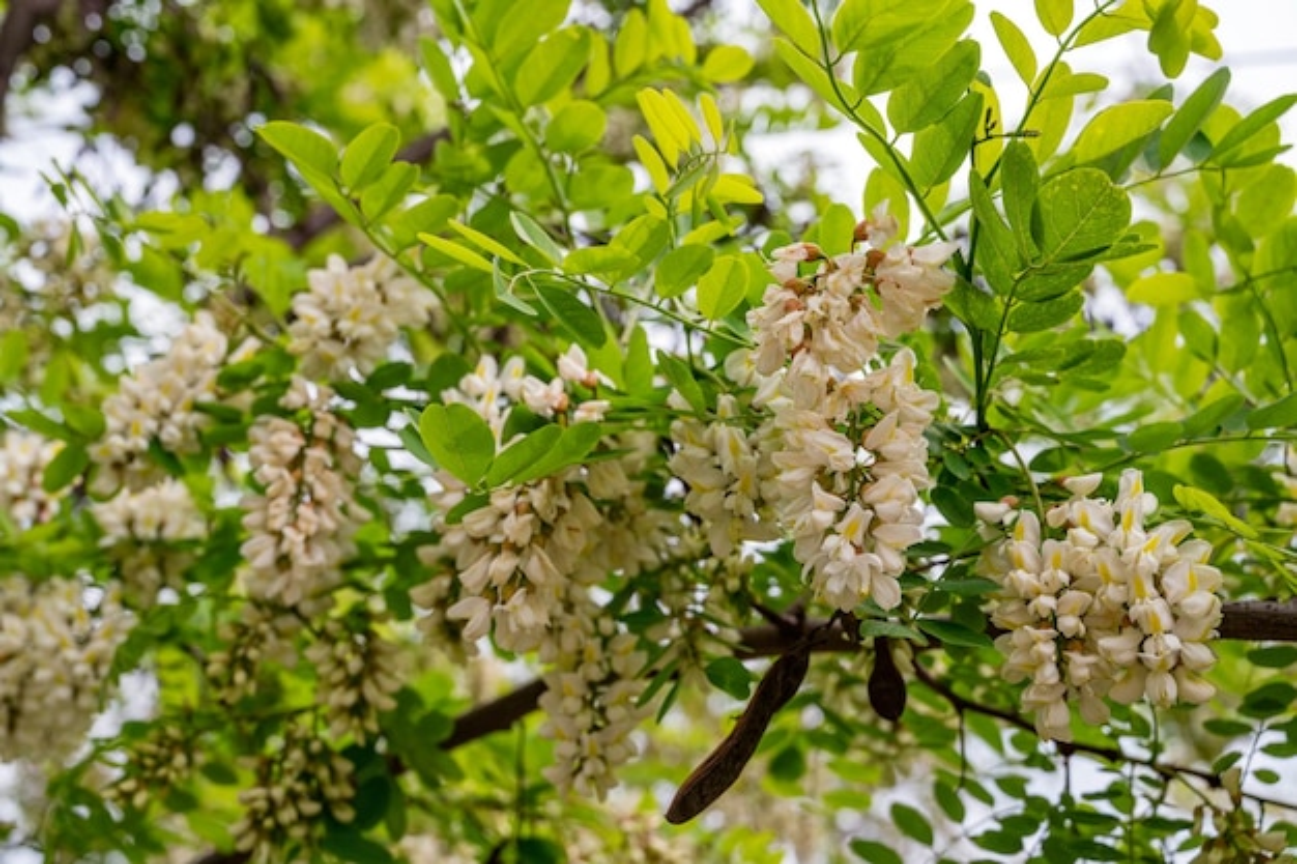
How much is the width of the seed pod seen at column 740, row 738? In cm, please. 1.1 centimetres.
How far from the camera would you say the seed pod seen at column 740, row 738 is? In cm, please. 76.1 centimetres.
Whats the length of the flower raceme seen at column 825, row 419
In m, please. 0.136 metres.
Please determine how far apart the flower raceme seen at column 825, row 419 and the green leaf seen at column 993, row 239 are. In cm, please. 8.7 centimetres.
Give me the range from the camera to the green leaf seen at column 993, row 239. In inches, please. 28.9 inches.
